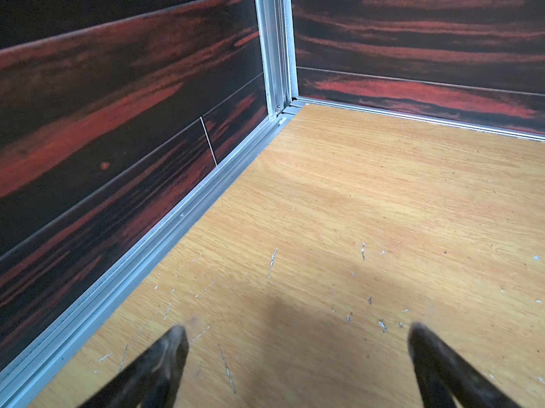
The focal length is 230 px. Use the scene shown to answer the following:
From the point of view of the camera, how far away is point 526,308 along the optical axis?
163mm

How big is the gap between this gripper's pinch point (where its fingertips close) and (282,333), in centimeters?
9.7

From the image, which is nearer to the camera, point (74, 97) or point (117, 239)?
point (74, 97)

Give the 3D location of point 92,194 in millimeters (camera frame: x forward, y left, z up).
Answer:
(242, 176, 8)

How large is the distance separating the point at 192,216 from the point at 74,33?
7.22 inches

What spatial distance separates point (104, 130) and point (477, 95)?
463 millimetres

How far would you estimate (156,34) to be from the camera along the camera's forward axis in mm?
248

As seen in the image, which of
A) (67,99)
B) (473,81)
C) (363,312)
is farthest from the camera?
(473,81)

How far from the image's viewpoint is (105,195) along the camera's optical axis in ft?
0.830

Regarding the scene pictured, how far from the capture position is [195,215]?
0.295 metres

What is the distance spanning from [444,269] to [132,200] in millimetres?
334

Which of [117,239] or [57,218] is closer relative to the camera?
[57,218]

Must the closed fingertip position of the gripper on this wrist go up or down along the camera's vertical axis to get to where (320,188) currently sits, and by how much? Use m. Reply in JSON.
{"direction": "up", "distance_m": 0.069}

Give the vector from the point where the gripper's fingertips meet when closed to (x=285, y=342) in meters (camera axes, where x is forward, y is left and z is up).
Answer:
(0.081, -0.003, -0.049)

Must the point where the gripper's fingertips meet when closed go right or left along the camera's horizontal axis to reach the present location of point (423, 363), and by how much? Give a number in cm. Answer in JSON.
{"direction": "right", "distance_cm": 5.0}

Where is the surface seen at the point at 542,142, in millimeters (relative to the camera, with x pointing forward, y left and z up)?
(289, -379, 81)

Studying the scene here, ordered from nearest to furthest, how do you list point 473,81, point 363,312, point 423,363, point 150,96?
point 423,363, point 363,312, point 150,96, point 473,81

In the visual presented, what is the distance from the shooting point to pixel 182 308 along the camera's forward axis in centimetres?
20.7

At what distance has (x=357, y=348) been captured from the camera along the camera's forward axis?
165 mm

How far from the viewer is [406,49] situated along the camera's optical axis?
0.313 meters

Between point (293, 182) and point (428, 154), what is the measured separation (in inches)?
7.57

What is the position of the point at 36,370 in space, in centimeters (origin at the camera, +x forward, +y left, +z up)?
(20.9, 19.7, -13.1)

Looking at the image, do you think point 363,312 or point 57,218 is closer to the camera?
point 363,312

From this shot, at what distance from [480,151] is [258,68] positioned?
14.16 inches

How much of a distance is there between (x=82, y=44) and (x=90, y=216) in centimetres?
14.4

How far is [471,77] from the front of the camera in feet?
0.965

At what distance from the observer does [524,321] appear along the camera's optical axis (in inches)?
6.21
